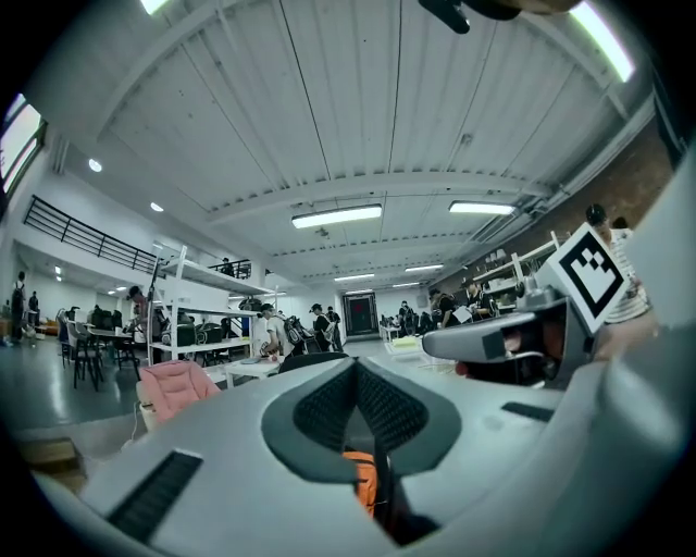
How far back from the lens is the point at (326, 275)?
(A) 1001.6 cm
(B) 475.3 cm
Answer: (B)
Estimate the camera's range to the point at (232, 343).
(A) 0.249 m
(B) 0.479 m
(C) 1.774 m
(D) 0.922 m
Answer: (C)
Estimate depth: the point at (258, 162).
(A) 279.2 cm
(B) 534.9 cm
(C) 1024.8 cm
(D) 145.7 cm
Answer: (D)
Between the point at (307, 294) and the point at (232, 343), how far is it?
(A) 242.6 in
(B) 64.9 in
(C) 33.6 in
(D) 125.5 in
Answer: (D)
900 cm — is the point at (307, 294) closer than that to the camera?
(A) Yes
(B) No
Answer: (A)
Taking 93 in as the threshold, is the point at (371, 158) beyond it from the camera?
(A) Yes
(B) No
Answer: (B)
